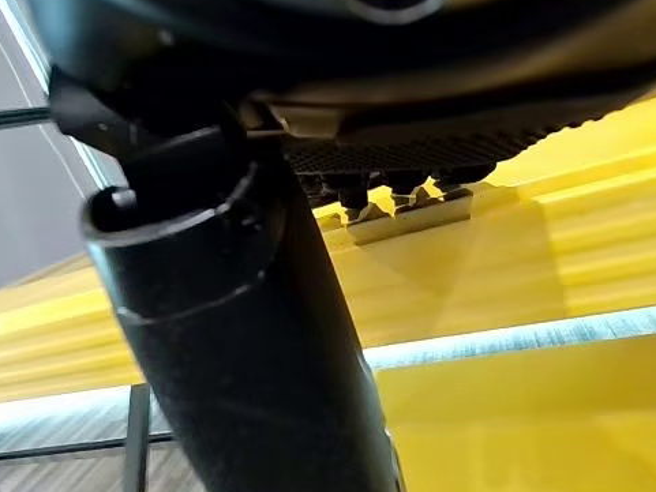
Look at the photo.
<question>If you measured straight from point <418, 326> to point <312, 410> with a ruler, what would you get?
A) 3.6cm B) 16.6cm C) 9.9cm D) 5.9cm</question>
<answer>C)</answer>
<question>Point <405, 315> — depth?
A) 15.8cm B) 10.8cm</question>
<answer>A)</answer>
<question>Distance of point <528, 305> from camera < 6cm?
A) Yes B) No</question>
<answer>B)</answer>
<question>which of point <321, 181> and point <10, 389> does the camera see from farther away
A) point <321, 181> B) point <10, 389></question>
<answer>B)</answer>
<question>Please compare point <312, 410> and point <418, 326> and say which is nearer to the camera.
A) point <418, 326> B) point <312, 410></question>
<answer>B)</answer>
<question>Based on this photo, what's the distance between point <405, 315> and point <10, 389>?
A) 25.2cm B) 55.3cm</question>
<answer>A)</answer>
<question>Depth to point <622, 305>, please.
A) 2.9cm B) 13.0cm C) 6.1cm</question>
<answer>B)</answer>
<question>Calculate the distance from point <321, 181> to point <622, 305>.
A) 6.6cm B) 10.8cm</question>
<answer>B)</answer>
